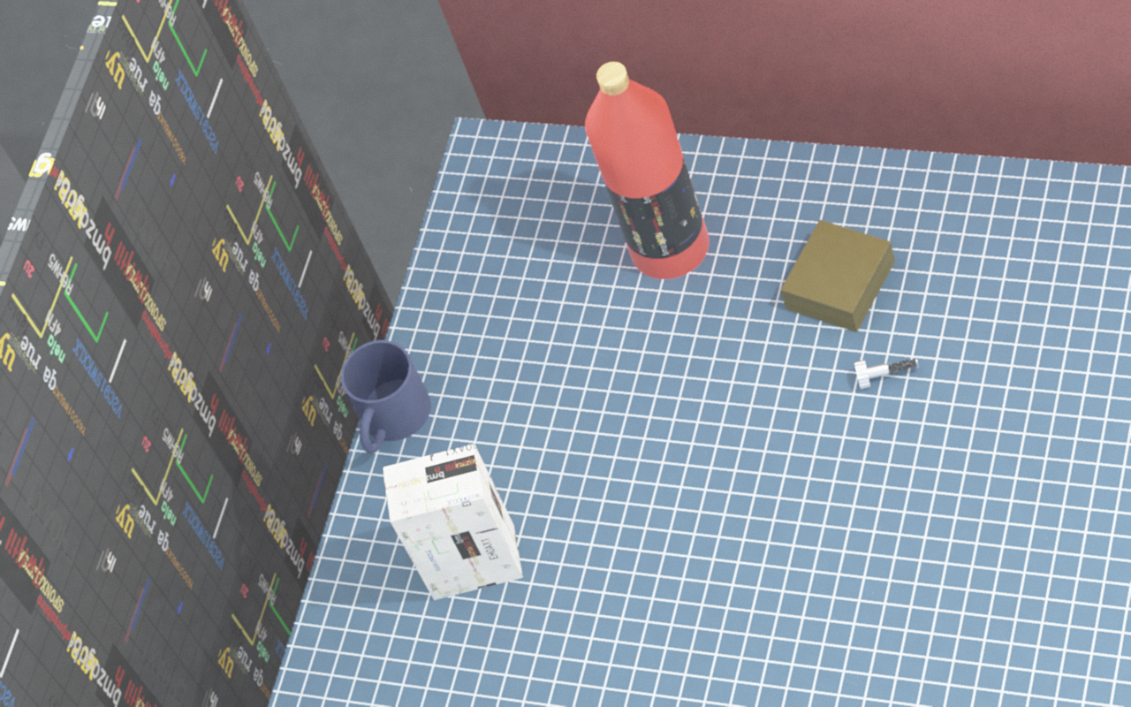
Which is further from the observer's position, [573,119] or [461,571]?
[573,119]

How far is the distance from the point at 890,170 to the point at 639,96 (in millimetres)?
361

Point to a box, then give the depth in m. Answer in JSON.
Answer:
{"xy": [838, 275], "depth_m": 3.094}

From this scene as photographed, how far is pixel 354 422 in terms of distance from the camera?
3730 millimetres

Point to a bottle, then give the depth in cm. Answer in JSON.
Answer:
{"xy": [646, 176], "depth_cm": 303.1}

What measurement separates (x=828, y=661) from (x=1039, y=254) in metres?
0.515

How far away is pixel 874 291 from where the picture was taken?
310.5 cm

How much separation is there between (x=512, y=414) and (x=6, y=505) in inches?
22.08

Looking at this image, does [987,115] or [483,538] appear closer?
[483,538]

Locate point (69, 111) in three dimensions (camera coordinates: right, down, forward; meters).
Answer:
(-0.498, -0.243, 2.944)

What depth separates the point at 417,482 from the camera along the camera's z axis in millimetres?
2915

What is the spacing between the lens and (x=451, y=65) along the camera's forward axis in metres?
4.571

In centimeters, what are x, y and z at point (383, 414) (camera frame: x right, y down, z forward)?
(-19.4, 6.5, 310.9)

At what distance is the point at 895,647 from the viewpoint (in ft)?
9.492

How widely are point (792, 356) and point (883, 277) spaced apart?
0.130 metres

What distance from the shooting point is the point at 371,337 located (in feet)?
12.325

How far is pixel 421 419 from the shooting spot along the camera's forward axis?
3149 millimetres

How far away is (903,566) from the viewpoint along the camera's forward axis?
2.939 meters

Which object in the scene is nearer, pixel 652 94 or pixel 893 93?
pixel 652 94
